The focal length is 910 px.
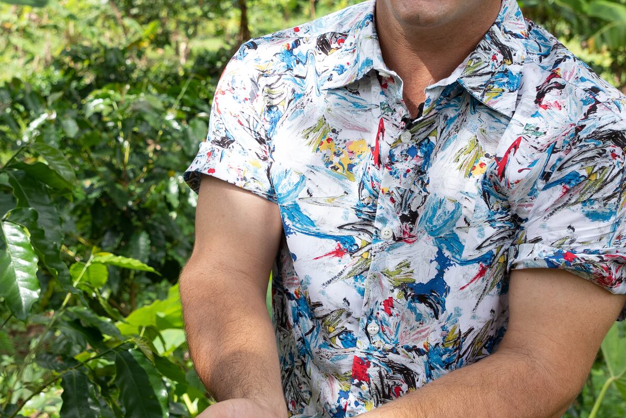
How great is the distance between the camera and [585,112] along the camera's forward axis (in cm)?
110

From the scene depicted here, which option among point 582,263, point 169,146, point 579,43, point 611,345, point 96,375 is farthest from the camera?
point 579,43

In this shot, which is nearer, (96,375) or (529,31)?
(529,31)

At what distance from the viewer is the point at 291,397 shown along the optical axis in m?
1.25

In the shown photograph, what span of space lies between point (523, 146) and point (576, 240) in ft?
0.42

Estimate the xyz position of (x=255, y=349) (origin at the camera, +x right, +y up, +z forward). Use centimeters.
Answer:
(-7, -17, 113)

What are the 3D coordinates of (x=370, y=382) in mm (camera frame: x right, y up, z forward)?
(70, -216, 1165)

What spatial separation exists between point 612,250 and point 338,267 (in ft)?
1.04

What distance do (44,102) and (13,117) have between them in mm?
312

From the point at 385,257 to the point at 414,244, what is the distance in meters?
0.04

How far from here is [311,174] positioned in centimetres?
119

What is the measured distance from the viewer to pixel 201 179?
1.25m

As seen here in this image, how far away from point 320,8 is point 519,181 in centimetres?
697

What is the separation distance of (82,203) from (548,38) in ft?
5.31

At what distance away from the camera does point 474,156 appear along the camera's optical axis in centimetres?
113

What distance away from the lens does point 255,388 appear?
1.09 metres

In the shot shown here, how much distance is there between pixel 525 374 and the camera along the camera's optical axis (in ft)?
3.40

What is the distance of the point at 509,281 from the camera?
1.14 meters

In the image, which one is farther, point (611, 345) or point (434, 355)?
point (611, 345)

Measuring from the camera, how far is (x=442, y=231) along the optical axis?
113cm

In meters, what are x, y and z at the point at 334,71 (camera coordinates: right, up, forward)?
(0.03, 0.18, 1.21)

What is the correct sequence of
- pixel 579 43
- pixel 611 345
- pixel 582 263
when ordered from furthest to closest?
1. pixel 579 43
2. pixel 611 345
3. pixel 582 263
